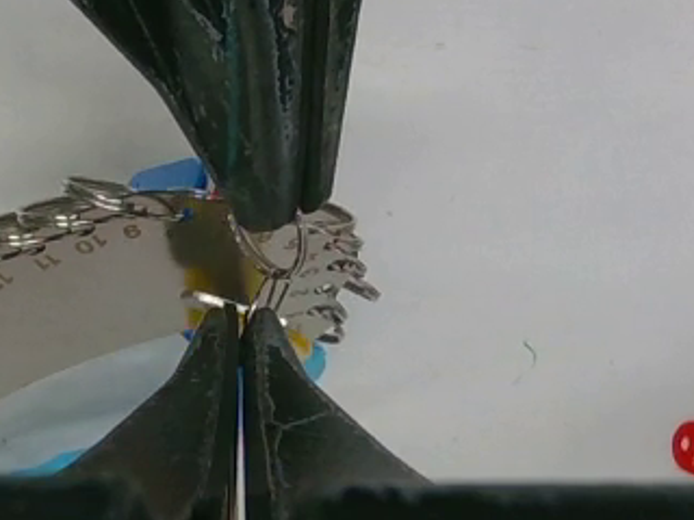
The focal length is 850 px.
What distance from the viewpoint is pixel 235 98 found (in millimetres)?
116

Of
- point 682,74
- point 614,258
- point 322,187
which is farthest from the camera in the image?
point 682,74

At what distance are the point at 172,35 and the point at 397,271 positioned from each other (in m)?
0.201

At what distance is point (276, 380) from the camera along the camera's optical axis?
0.349 feet

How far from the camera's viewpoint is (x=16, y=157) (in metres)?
0.253

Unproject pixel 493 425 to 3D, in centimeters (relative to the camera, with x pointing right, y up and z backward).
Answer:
(5.5, -6.3, -33.2)

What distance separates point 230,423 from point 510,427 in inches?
10.12

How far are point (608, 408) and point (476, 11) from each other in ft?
0.553

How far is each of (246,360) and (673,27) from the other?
33.6 centimetres

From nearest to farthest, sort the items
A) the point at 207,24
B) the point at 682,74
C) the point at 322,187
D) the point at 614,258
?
the point at 207,24
the point at 322,187
the point at 614,258
the point at 682,74

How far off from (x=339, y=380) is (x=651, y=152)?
177 mm

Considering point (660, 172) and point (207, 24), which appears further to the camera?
point (660, 172)

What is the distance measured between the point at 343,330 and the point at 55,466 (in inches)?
4.27

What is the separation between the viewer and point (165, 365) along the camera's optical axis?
0.894ft

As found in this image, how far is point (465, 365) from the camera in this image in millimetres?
327

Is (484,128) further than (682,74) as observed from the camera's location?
No

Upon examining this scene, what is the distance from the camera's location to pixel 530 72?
0.349 m

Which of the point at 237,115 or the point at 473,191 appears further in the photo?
the point at 473,191

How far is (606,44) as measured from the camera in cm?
36.9

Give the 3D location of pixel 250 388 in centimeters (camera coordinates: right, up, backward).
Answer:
(-1.2, -1.6, -10.5)

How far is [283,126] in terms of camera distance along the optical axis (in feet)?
0.390

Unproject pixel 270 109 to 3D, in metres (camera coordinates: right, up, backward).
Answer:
(-0.011, 0.021, -0.115)

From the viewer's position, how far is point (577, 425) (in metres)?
0.351
